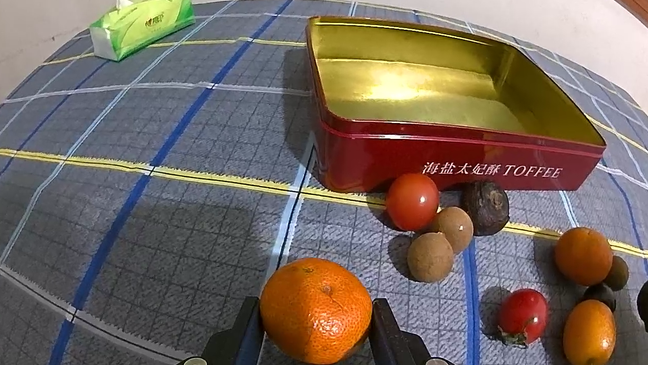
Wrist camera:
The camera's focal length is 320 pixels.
The real-world width of the large orange mandarin at column 316, row 310 is close to 4 cm.
The depth at the large orange mandarin at column 316, row 310 is 10 cm.
Of the empty red toffee tin at column 456, row 154 and the green tissue pack at column 142, row 25, the shallower in depth is the empty red toffee tin.
